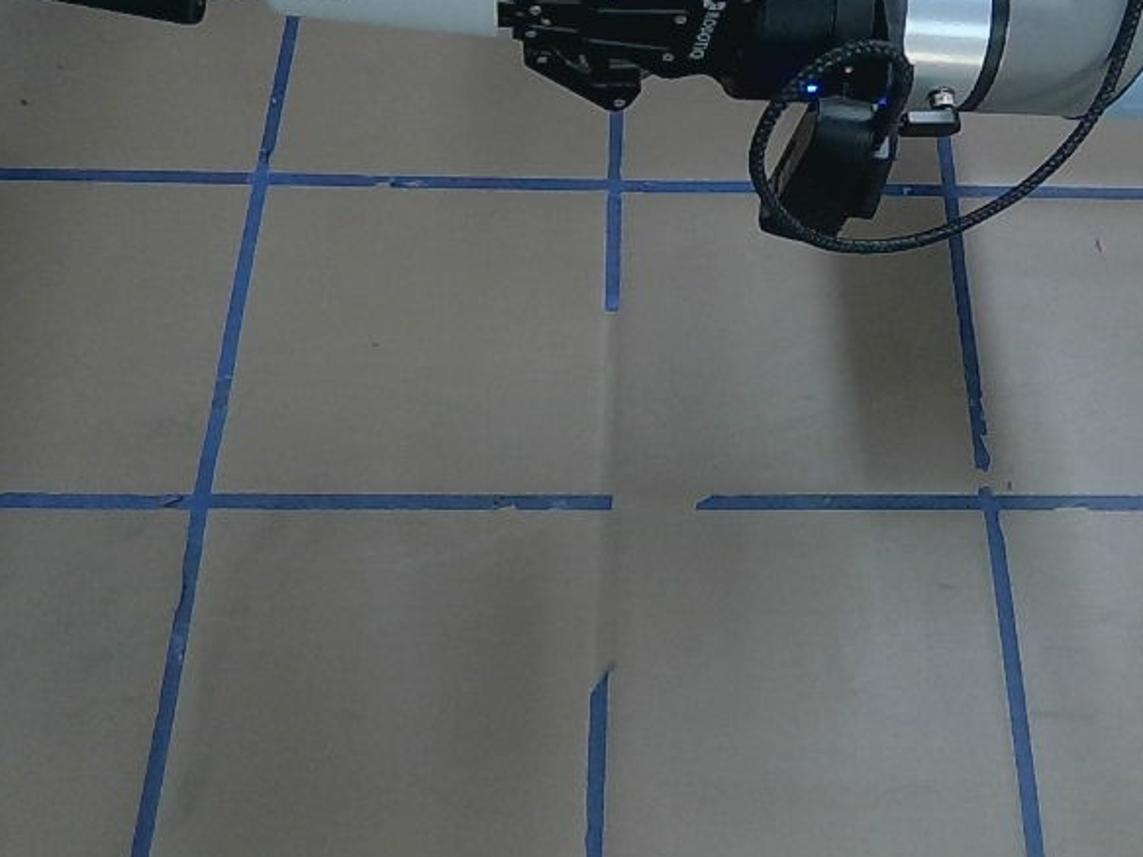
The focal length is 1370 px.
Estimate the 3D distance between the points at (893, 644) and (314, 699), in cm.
33.9
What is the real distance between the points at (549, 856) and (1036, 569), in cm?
33.3
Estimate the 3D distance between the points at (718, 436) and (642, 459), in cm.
5.2
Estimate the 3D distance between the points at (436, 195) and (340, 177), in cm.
7.1
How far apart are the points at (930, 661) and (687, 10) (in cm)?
44.7
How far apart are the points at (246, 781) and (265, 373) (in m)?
0.257
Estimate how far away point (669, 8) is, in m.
0.541
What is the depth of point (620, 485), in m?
0.860
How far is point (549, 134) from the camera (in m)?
0.992
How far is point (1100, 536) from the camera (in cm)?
85.8
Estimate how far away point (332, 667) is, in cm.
79.4
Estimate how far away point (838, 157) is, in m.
0.516
